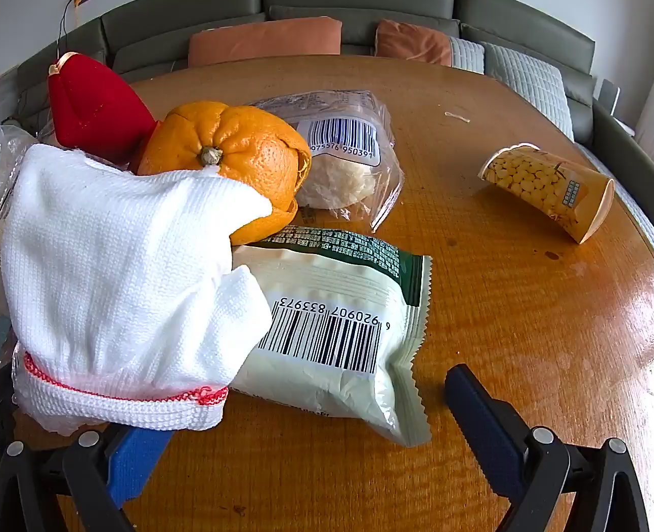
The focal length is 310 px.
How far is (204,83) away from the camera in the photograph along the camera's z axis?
13.86 inches

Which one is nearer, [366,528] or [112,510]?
[112,510]

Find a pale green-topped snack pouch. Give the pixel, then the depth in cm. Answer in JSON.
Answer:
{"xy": [342, 338], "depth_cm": 8.7}

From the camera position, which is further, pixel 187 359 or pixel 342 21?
pixel 342 21

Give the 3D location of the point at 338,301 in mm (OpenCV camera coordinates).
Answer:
(3, 11, 93)

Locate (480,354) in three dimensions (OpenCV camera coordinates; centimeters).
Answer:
(6.6, 3.7, 11.7)

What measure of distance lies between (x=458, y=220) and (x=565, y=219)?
0.082m

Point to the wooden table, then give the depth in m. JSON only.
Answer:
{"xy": [544, 324], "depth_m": 0.126}

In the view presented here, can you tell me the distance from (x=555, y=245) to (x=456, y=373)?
134mm

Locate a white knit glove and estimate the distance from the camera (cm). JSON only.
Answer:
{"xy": [124, 287], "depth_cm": 5.6}

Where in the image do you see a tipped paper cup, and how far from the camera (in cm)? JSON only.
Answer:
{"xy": [549, 192], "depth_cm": 16.1}

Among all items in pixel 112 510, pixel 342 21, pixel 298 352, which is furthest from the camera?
pixel 342 21

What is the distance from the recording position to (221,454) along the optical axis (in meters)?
0.091

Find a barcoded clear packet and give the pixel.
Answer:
(342,156)

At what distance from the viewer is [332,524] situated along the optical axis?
0.250 ft

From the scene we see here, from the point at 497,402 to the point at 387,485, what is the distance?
4.7 cm

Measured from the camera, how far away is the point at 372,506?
0.081m

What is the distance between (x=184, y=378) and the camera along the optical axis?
0.063 m

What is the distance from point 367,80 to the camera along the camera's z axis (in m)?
0.336

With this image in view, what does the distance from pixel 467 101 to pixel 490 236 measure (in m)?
0.249

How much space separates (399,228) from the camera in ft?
0.537

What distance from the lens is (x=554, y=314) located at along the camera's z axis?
12.9cm
